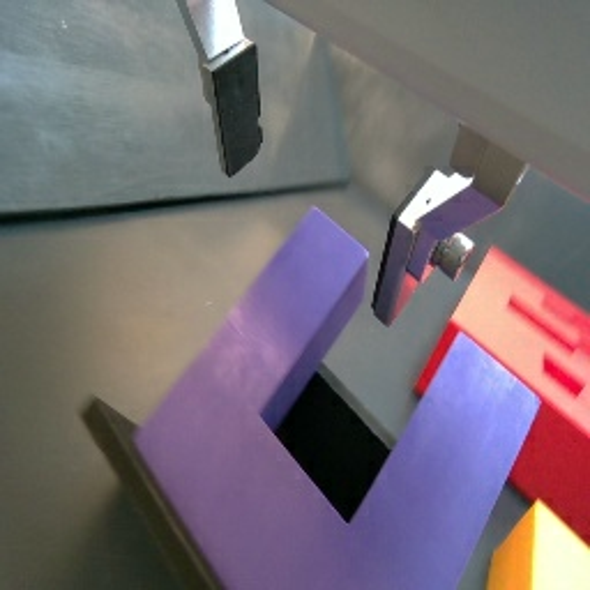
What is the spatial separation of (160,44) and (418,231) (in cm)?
30.7

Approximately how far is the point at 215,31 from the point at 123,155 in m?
0.184

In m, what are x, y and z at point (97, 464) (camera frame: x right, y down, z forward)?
(-0.079, 0.053, 0.148)

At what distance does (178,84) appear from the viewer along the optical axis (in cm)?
33.2

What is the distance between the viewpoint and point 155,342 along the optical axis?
0.671 ft

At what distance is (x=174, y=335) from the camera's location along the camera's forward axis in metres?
0.214

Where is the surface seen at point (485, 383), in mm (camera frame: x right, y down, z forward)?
(66, 23, 121)

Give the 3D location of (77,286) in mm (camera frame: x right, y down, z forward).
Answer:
(-124, -3, 209)

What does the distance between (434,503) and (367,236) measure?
373 mm

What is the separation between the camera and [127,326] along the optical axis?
205 mm

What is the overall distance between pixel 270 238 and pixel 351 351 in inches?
4.83

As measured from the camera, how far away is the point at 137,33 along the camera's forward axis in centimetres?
30.5

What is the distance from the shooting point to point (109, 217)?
0.267 metres

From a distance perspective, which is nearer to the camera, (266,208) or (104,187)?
(104,187)

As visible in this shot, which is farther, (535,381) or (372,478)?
(535,381)

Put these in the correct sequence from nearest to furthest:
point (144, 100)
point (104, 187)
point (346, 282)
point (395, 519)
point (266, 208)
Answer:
point (395, 519)
point (346, 282)
point (104, 187)
point (144, 100)
point (266, 208)

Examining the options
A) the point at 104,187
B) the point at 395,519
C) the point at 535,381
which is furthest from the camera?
the point at 104,187

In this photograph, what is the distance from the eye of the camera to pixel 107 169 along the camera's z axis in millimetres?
266

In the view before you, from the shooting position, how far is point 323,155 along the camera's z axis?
0.529 m

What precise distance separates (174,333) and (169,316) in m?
0.011

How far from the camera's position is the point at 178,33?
0.342m

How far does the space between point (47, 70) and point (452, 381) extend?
28.8 cm

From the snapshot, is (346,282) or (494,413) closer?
(494,413)
